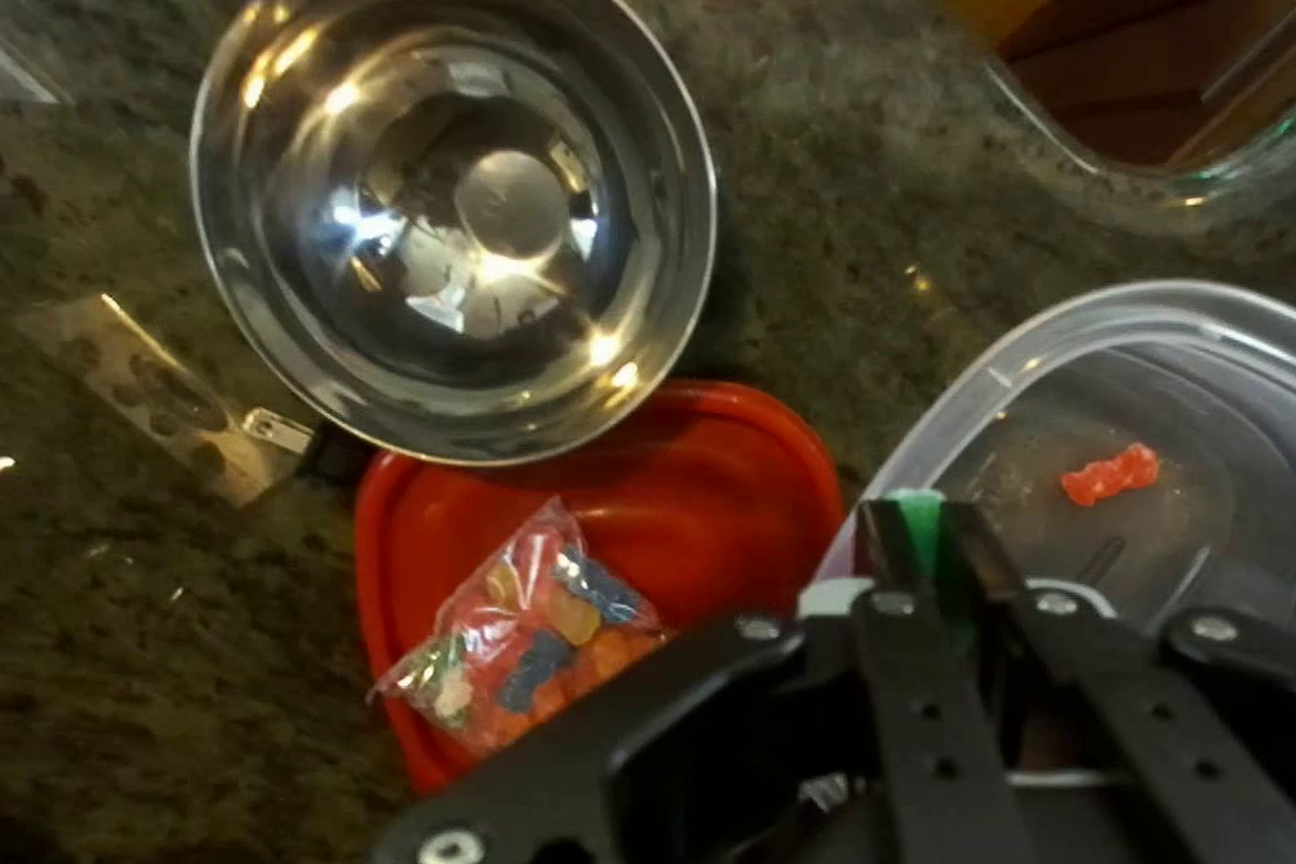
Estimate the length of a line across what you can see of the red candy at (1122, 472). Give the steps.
Physical size ~ 3.0 cm
Edge pixels: (1066, 496), (1158, 457)
Apparent size = sqrt((1158 - 1066)**2 + (496 - 457)**2) = 100 px
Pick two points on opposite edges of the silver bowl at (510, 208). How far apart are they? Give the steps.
Physical size ~ 11.9 cm
Edge pixels: (200, 232), (714, 232)
Apparent size = 714 - 200 = 514 px
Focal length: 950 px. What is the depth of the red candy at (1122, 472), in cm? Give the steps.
Distance = focal length * physical size / apparent size = 950 * 3.0 / 100 = 28.5 cm
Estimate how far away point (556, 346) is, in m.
0.26
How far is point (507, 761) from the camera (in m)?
0.10
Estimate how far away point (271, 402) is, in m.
0.30
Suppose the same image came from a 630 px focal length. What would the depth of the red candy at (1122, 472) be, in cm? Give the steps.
Distance = focal length * physical size / apparent size = 630 * 3.0 / 100 = 18.9 cm
